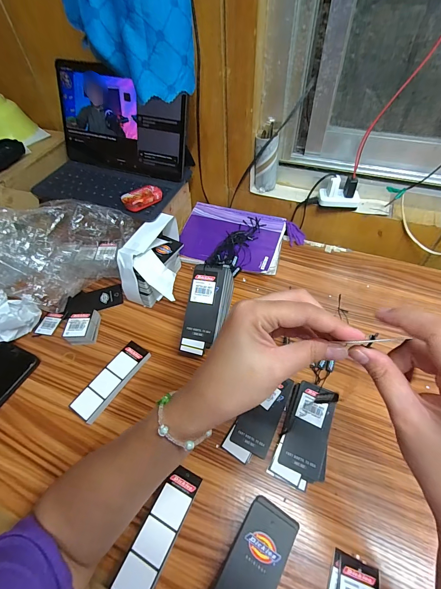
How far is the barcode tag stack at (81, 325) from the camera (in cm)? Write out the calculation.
Edges: (64, 328), (99, 328)
Physical size ≈ 5.6 cm
Size in the image = 99 - 64 = 35 px
Focal length ≈ 290 px
Distance = focal length × physical size / size in the image = 290 × 5.6 / 35 = 46.4 cm
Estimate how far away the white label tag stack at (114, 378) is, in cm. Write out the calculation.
Edges: (140, 346), (78, 416)
Physical size ≈ 13.5 cm
Size in the image = √((140 - 78)² + (416 - 346)²) = 94 px
Distance = focal length × physical size / size in the image = 290 × 13.5 / 94 = 41.6 cm
